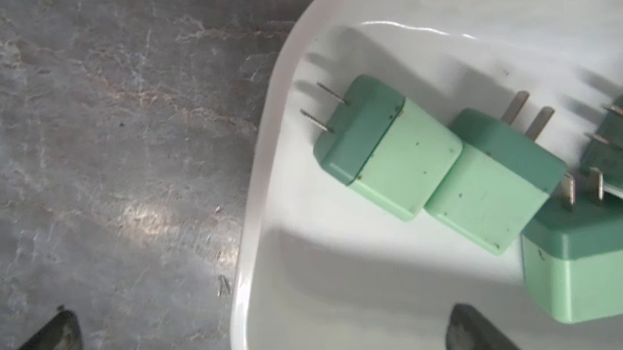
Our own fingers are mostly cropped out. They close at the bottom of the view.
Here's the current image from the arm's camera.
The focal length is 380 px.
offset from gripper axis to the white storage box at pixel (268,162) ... 0.4 cm to the right and 3.0 cm up
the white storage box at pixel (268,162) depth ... 11.1 cm
